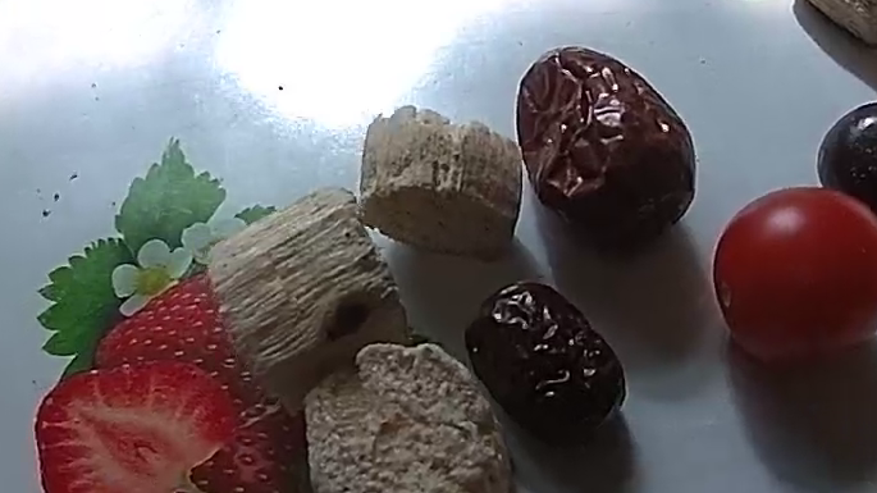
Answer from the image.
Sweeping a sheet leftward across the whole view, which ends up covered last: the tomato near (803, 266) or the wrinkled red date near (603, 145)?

The wrinkled red date

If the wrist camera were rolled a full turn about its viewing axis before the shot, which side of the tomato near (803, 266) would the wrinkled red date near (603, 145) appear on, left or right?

Left

